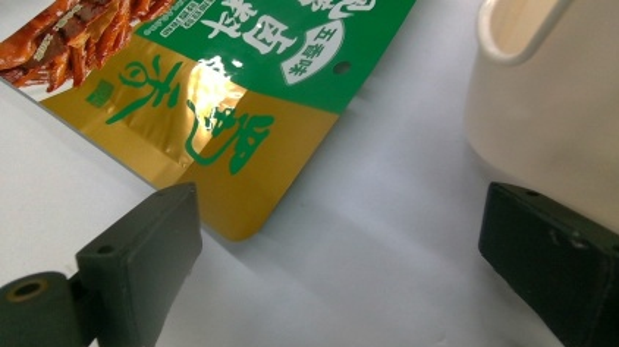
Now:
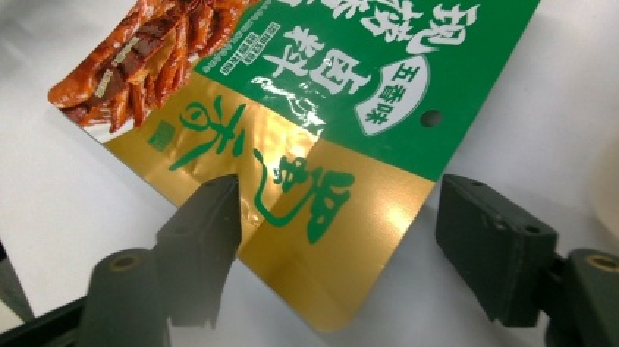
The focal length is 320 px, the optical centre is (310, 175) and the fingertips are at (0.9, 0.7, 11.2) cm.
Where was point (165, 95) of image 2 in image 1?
[105, 56]
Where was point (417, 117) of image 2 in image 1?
[330, 68]
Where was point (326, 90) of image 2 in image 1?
[257, 50]
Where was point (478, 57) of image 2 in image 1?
[383, 19]
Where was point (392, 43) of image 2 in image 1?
[317, 11]
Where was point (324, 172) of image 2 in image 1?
[250, 116]
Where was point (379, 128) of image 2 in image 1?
[299, 78]
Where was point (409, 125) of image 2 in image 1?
[324, 74]
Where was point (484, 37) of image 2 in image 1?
[389, 3]
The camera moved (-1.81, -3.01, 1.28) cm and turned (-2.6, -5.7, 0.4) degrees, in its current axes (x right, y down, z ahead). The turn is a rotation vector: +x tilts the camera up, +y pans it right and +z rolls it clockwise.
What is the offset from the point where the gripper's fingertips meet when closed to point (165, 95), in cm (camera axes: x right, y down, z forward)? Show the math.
In image 1: (105, 56)
Lens distortion: small
With the camera's turn undone = (105, 56) rotated by (2.6, 5.7, -0.4) degrees = (143, 48)
Disparity in y = 48 - 95 = -47 px
Pixels from centre = 48 - 175 = -127 px
Depth = (focal length * move down - pixels from centre * move ahead) / disparity = (320 * (-3.01) - (-127) * 1.28) / (-47) = (-963.2 - (-162.56)) / (-47) = -800.64 / (-47) = 17.0 cm
Right of the camera = (x - centre x) * depth / focal length = (165 - 310) * 17.0 / 320 = -7.7 cm
Down from the camera = (y - centre y) * depth / focal length = (95 - 175) * 17.0 / 320 = -4.2 cm
From the fingertips = (right, down, depth) - fingertips = (-7.7, -4.2, 17.0) - (0.9, 0.7, 11.2) = (-8.6, -4.9, 5.8) cm
If I closed now, would that point be between the fingertips? no
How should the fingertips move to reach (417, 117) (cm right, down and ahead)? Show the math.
In image 1: (330, 68)
Lens distortion: small
With the camera's turn undone = (330, 68) rotated by (2.6, 5.7, -0.4) degrees = (362, 50)
Disparity in y = 50 - 117 = -67 px
Pixels from centre = 50 - 175 = -125 px
Depth = (focal length * move down - pixels from centre * move ahead) / disparity = (320 * (-3.01) - (-125) * 1.28) / (-67) = (-963.2 - (-160)) / (-67) = -803.2 / (-67) = 12.0 cm
Right of the camera = (x - centre x) * depth / focal length = (417 - 310) * 12.0 / 320 = 4.0 cm
Down from the camera = (y - centre y) * depth / focal length = (117 - 175) * 12.0 / 320 = -2.2 cm
From the fingertips = (right, down, depth) - fingertips = (4.0, -2.2, 12.0) - (0.9, 0.7, 11.2) = (3.1, -2.9, 0.8) cm
If I closed now, would that point be between the fingertips? no
